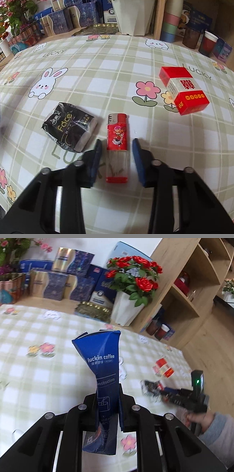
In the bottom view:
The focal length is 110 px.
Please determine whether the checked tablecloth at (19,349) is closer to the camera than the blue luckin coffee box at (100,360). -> No.
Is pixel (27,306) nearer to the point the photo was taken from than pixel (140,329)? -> Yes.
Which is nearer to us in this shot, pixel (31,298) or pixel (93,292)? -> Pixel (31,298).
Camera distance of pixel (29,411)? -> 14.0 centimetres.
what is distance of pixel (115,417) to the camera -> 9.1 centimetres.
